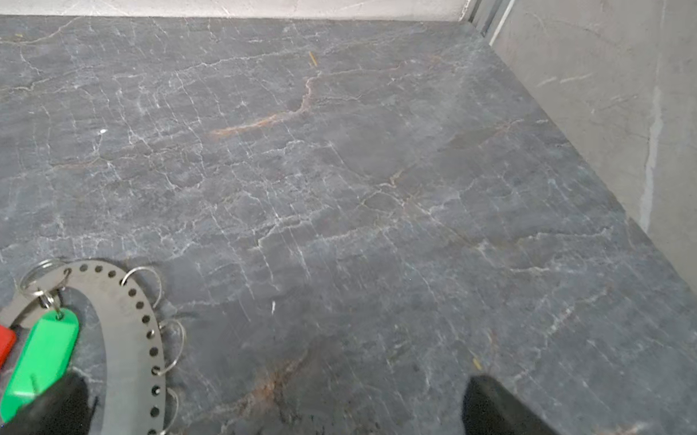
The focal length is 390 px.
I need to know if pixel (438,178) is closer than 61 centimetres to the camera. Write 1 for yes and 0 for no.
1

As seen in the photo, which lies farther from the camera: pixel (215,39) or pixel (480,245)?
Pixel (215,39).

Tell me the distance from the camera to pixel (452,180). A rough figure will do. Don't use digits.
Thirty centimetres.

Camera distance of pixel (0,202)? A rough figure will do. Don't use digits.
Twenty centimetres.

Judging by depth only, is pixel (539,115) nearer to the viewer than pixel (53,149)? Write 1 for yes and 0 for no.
0

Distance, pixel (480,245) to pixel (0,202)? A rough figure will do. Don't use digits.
Thirty centimetres.

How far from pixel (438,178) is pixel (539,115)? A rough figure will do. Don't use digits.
Fourteen centimetres.

